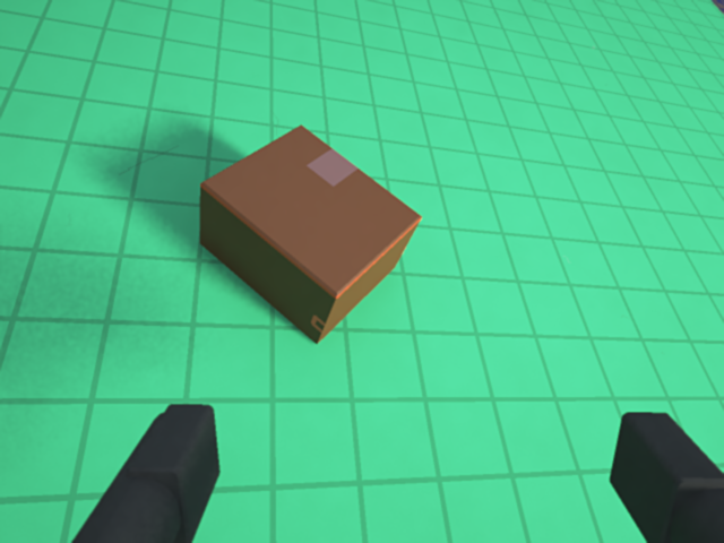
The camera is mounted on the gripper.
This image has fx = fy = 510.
| measured depth of the box seen at (304, 229) (m) | 0.183 |
| measured depth of point (536, 479) (m) | 0.192 |
| measured depth of point (496, 180) (m) | 0.286 |
| measured depth of point (491, 146) (m) | 0.303 |
| measured depth of point (105, 353) (m) | 0.177 |
| measured depth of point (315, 141) (m) | 0.210 |
| point (252, 398) depth estimate (m) | 0.182 |
